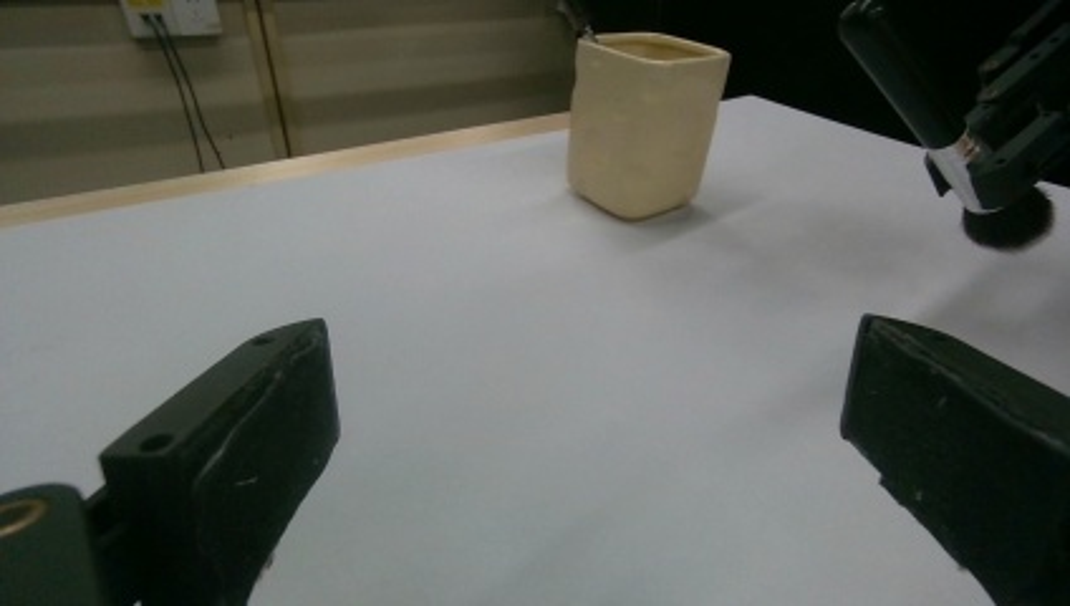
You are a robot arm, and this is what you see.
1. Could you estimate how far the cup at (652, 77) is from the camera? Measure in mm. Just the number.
327
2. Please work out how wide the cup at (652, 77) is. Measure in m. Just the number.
0.099
